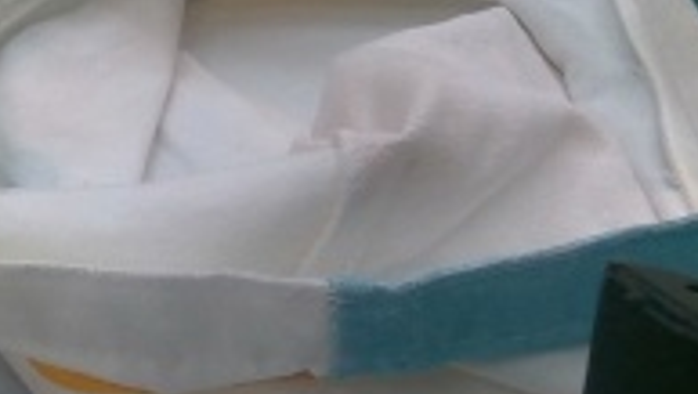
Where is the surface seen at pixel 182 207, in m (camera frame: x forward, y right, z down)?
(0.153, -0.033, 0.002)

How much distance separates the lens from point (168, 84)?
283 mm

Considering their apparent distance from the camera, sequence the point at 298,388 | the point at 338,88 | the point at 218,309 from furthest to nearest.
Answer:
the point at 338,88, the point at 298,388, the point at 218,309

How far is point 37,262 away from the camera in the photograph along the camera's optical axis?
0.501 feet

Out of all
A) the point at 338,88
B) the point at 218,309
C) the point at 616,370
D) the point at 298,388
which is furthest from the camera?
the point at 338,88

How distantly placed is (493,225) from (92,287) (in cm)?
9.3

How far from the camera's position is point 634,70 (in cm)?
26.5

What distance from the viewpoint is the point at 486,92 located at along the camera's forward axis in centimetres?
18.7

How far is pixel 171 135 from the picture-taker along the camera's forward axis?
0.873 ft

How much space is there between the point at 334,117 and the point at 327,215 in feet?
0.160

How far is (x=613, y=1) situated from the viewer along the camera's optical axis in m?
0.284

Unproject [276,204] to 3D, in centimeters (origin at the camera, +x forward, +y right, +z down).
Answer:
(15.4, -1.5, 0.2)

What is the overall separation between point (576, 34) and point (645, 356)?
21.1cm

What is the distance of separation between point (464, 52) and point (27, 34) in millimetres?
156

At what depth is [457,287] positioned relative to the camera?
15.0cm

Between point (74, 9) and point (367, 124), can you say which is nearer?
point (367, 124)

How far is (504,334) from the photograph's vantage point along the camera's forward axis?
0.541ft

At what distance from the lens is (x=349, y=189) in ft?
0.508

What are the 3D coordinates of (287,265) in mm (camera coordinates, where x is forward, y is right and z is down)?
(155, -12, 14)

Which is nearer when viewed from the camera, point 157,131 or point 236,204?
point 236,204

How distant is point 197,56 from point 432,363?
0.184 metres

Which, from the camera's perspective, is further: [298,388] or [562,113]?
[562,113]

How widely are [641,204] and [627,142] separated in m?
0.040
